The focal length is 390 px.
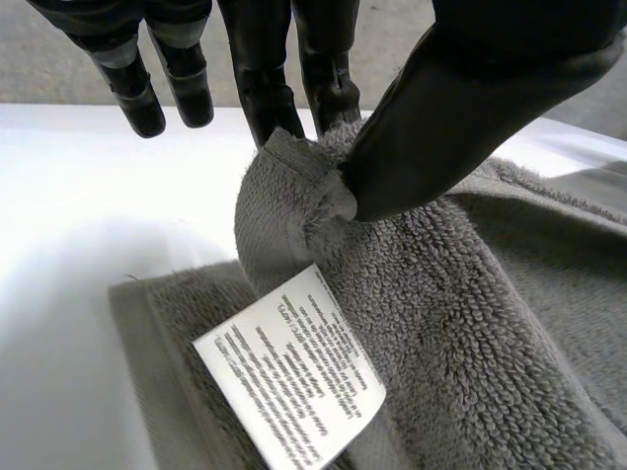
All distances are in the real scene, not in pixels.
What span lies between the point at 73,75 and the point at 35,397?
0.510 metres

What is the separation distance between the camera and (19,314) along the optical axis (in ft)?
0.601

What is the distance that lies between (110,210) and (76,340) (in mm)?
132

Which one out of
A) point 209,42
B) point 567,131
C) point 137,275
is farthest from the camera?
point 567,131

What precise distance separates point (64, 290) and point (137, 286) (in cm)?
3.6

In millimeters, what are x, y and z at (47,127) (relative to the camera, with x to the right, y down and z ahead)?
(-299, -121, 434)

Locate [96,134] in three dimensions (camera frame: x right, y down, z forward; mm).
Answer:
(-242, -112, 429)

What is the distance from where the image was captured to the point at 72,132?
42.7 cm

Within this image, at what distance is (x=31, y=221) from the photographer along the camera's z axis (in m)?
0.256

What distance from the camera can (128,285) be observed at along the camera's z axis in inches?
8.17

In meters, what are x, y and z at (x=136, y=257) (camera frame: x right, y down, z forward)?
(-0.106, 0.013, 0.232)

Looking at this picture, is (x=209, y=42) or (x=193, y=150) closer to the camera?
(x=193, y=150)

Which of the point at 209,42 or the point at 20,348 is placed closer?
the point at 20,348

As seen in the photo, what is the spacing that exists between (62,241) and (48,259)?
2.0 centimetres

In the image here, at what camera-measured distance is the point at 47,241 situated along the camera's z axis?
0.780 feet

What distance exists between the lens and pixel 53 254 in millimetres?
227

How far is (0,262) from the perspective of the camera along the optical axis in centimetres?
21.7

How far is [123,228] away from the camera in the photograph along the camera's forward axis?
26.0 centimetres

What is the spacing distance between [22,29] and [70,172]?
0.285 meters

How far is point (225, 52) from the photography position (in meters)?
0.583

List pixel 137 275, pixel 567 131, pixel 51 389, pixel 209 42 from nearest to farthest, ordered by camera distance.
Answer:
pixel 51 389, pixel 137 275, pixel 209 42, pixel 567 131

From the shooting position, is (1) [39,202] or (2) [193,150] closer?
(1) [39,202]

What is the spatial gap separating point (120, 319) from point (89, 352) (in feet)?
0.072
